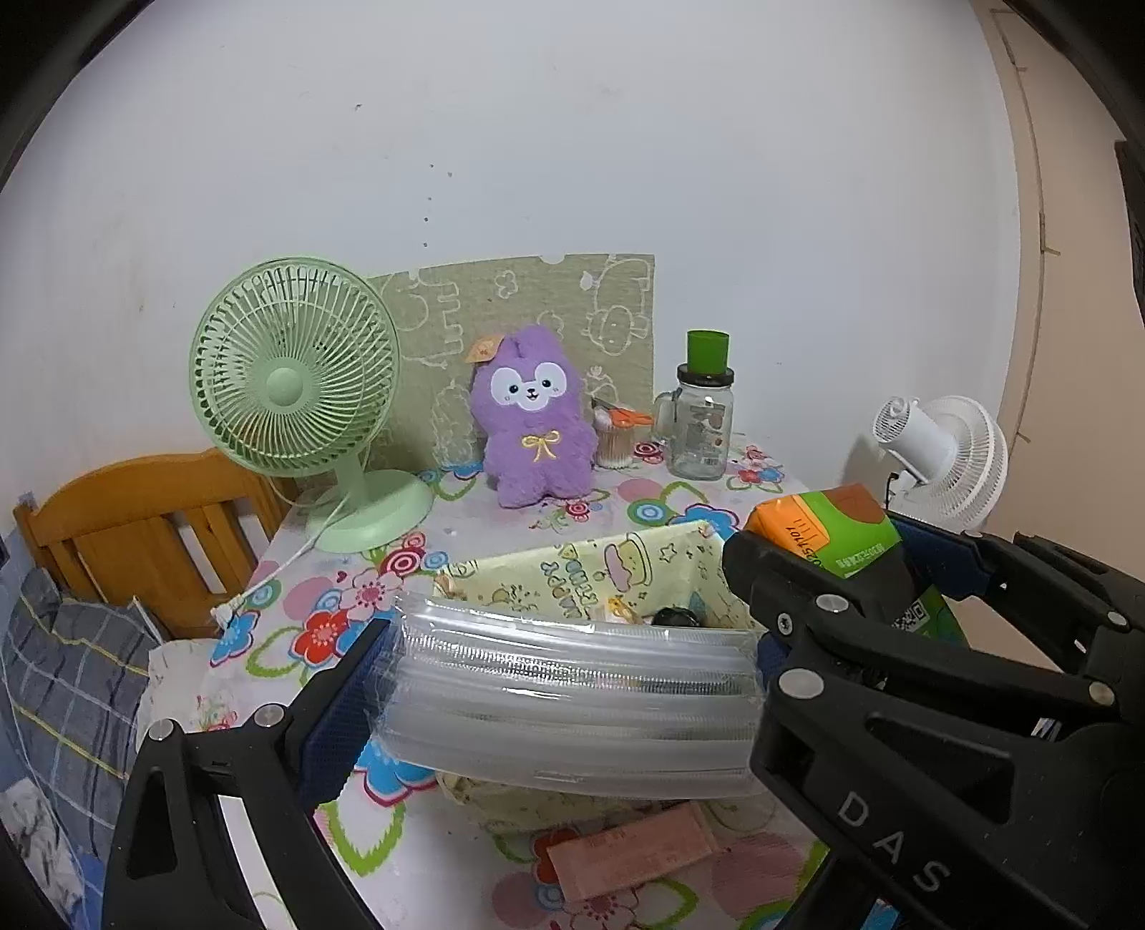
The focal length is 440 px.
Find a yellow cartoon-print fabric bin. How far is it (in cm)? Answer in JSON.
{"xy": [622, 579], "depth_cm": 30.8}
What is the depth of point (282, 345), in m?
0.296
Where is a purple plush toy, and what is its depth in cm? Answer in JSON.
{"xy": [527, 395], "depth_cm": 49.7}
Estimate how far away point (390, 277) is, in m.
0.474
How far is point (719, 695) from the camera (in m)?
0.091
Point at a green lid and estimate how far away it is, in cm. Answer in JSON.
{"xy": [705, 343], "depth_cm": 47.5}
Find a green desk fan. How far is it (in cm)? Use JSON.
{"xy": [295, 356], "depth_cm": 30.4}
